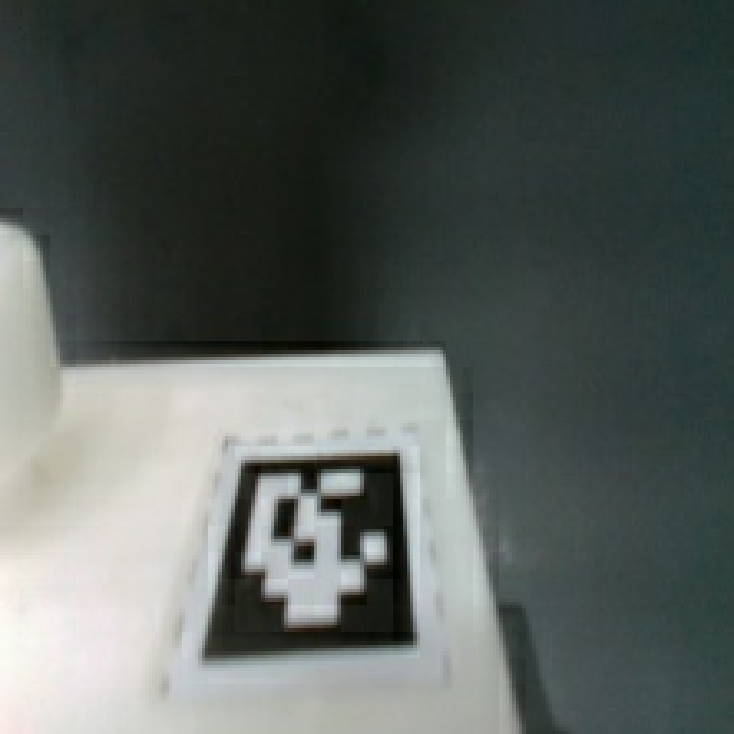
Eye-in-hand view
What's the depth to the spot at pixel (662, 269)? -> It's roughly 5.2 in from the lens.
What's the depth to the spot at pixel (616, 375)? -> It's roughly 5.4 in from the lens.
What's the depth to the spot at pixel (557, 216)? -> It's roughly 5.0 in from the lens.
What's the depth to the spot at pixel (246, 200)? -> It's roughly 5.0 in from the lens.
What's the depth to the spot at pixel (454, 127)? -> It's roughly 4.8 in from the lens.
What's the depth to the spot at pixel (249, 332)? -> It's roughly 5.3 in from the lens.
Report the depth value at the spot at pixel (451, 166). -> 4.9 in, roughly.
how far apart the spot at pixel (249, 332) and the spot at pixel (616, 375) -> About 3.8 in apart.
